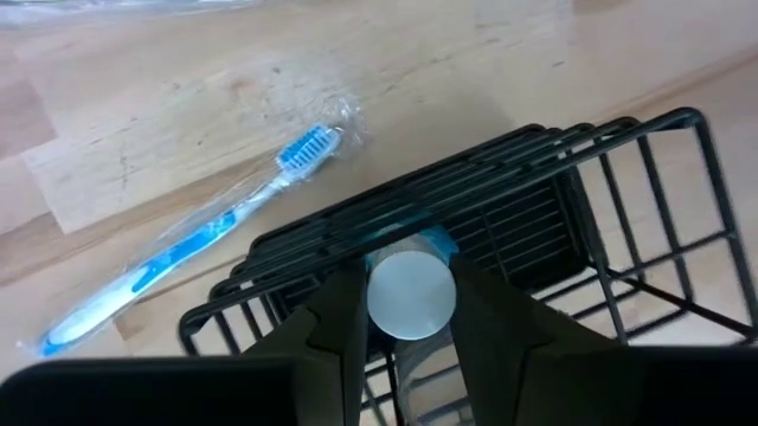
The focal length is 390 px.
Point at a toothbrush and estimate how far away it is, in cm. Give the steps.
Pixel: (303, 154)
Edge pixels: (39, 348), (337, 131)
Apparent span = √((337 - 39)² + (348 - 131)²) = 369 px
Physical span ≈ 18.6 cm
Depth = focal length × physical span / apparent span = 390 × 18.6 / 369 = 19.7 cm
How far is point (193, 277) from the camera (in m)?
0.198
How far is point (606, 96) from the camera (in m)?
0.202
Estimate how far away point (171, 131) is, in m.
0.188
